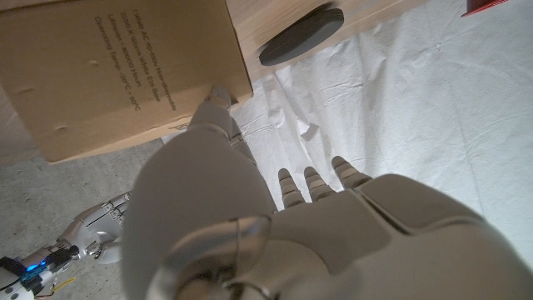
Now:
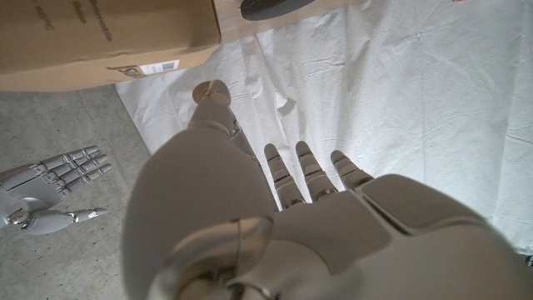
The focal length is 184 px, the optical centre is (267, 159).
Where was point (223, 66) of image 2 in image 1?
[248, 103]
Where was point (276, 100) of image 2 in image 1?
[299, 127]
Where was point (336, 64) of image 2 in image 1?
[355, 86]
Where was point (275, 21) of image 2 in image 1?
[291, 60]
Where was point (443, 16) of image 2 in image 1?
[462, 24]
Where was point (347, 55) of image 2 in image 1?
[365, 76]
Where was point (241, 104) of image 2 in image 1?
[266, 135]
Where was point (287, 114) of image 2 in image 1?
[311, 139]
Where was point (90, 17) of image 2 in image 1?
[163, 97]
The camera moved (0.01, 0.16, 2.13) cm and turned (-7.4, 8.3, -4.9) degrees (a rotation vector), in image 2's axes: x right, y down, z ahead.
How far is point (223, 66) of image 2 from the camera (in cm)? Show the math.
Match in image 1: (248, 103)
Lens distortion: small, but non-square pixels can throw off triangulation
Depth ≈ 71.7 cm
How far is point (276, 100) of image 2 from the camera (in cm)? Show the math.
Match in image 1: (299, 127)
Lens distortion: small
With the camera's turn undone = (299, 127) rotated by (7.4, -8.3, 4.9) degrees = (276, 104)
Parallax in y = 104 − 100 = 4 px, too small to triangulate
Depth ≈ 69.9 cm
